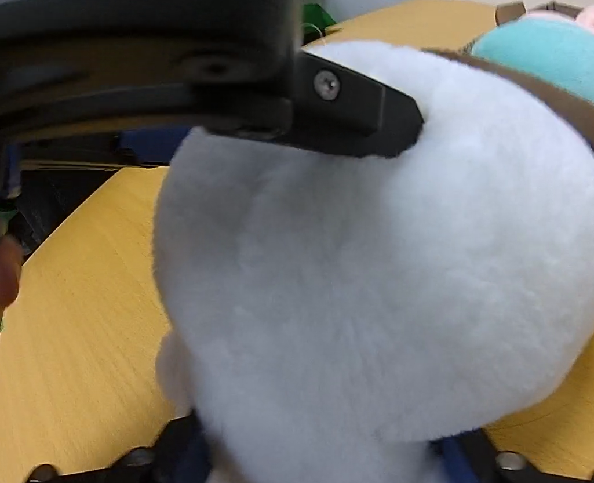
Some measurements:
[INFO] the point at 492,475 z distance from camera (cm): 6.0
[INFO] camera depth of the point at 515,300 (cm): 6.6
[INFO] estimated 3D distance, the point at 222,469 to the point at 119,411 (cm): 11.6
